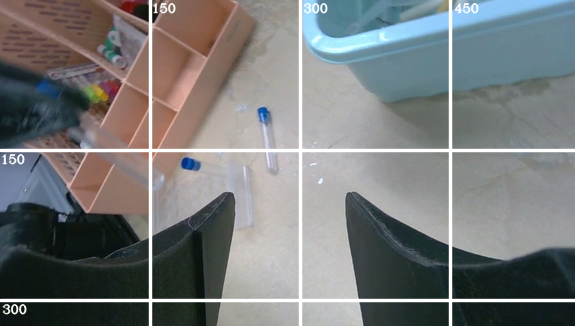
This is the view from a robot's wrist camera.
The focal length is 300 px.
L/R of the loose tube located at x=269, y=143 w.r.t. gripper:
Left.
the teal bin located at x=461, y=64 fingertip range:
6.7 inches.
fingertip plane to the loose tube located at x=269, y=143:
6.8 inches.
